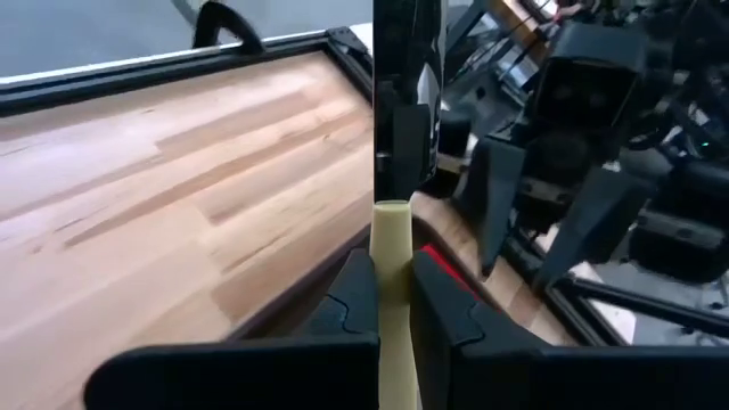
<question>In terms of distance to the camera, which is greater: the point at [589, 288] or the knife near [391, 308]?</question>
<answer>point at [589, 288]</answer>
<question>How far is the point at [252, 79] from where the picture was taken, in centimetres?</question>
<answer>50.3</answer>
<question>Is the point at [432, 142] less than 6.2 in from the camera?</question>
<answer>Yes.</answer>
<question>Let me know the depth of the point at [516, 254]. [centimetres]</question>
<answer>56.2</answer>
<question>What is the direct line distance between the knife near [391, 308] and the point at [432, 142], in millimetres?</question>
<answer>45</answer>
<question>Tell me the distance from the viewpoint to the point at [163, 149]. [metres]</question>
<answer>0.390</answer>
